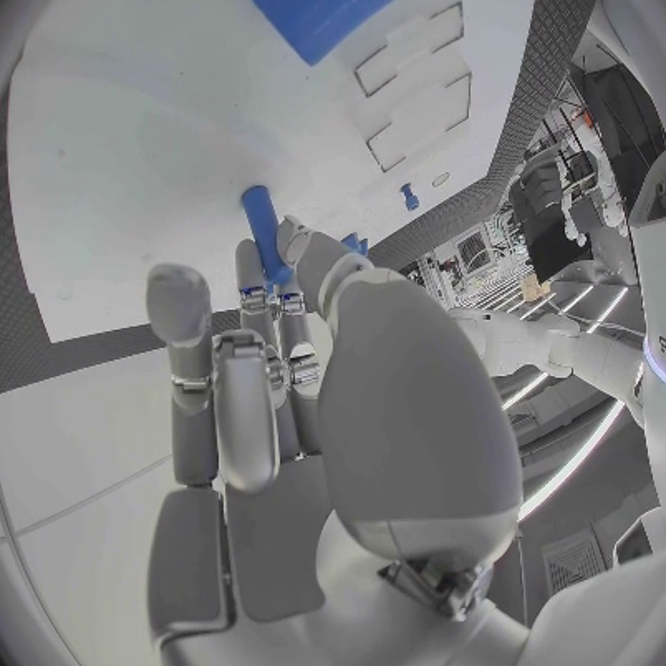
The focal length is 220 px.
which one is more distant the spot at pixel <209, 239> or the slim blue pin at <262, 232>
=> the spot at pixel <209, 239>
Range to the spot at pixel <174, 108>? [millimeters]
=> 57 mm
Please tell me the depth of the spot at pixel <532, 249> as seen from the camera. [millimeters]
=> 2104 mm
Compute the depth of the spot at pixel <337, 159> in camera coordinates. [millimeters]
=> 131 mm
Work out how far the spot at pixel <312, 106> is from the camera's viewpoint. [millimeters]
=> 88 mm
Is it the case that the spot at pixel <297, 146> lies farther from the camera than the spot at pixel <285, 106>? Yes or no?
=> yes
